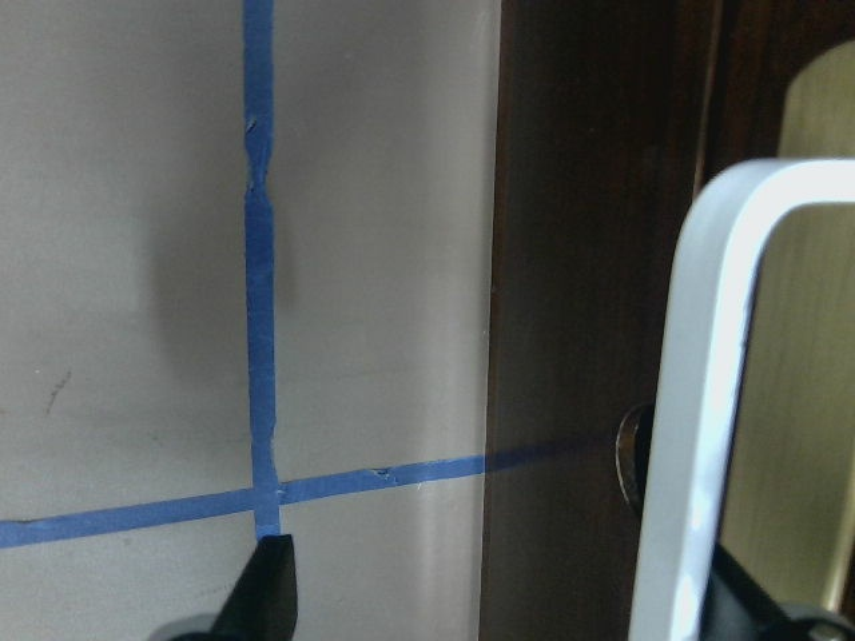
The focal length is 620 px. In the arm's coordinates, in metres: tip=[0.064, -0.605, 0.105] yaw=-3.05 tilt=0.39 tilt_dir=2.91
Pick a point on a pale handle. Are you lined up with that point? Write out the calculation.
Pale handle: at (708, 402)
Where the gripper would land: (365, 402)
Error right in the image ≈ 0.028 m
Error up in the image ≈ 0.050 m
Image right, in the arm's axes = (cos(yaw), sin(yaw)) = (cos(-3.05), sin(-3.05)) = (-0.996, -0.091)
Image up, in the arm's axes = (-sin(yaw), cos(yaw)) = (0.091, -0.996)
Move = error right * image right + error up * image up = 0.028 * (-0.996, -0.091) + 0.050 * (0.091, -0.996) = (-0.023, -0.052) m
Target = tip + move = (0.064, -0.605) + (-0.023, -0.052) = (0.041, -0.657) m
Length of the move = sqrt((-0.023)^2 + (-0.052)^2) = 0.057 m
Lined up (within 0.02 m)? 0.057 >= 0.02, so no
